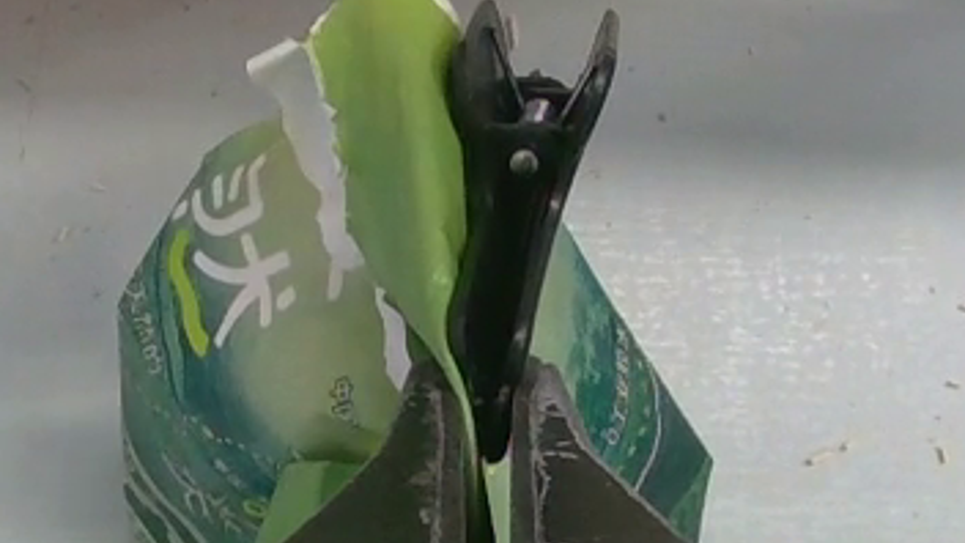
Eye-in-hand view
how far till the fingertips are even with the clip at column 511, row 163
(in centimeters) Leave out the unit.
2.2

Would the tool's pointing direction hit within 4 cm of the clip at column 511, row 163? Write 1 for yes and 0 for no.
1

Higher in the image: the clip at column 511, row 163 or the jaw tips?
the clip at column 511, row 163

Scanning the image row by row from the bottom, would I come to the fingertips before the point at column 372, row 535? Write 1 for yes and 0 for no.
0

